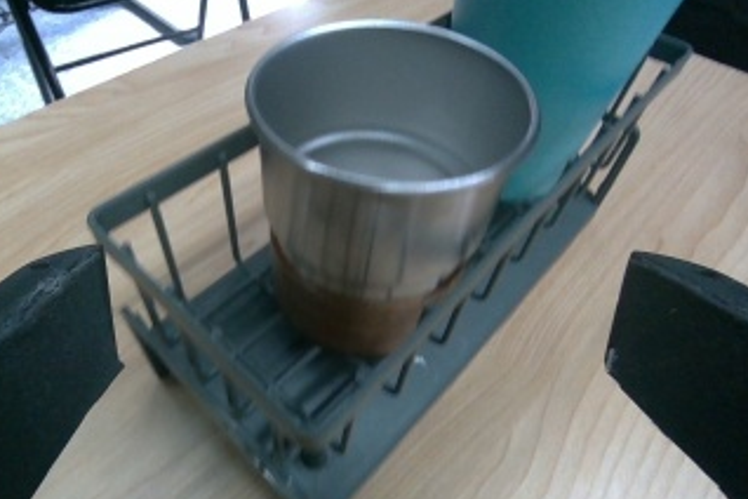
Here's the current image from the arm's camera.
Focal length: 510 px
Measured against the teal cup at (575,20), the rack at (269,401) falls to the left in the image.
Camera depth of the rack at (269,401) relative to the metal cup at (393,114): closer.
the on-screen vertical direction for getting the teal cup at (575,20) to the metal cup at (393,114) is down
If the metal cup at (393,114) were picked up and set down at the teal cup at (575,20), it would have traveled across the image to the right.
